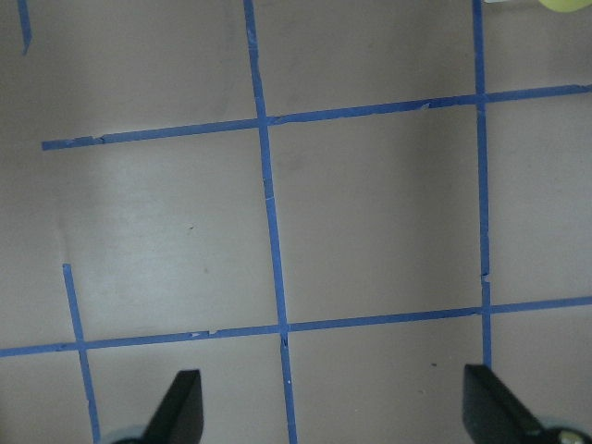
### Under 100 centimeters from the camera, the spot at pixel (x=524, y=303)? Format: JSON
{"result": true}

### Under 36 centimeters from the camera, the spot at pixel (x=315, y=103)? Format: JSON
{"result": false}

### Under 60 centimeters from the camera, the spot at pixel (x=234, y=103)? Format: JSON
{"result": true}

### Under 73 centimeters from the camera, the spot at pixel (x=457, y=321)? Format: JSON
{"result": true}

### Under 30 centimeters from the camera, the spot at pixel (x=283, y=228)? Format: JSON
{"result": false}

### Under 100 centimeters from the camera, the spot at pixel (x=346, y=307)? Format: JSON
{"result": true}

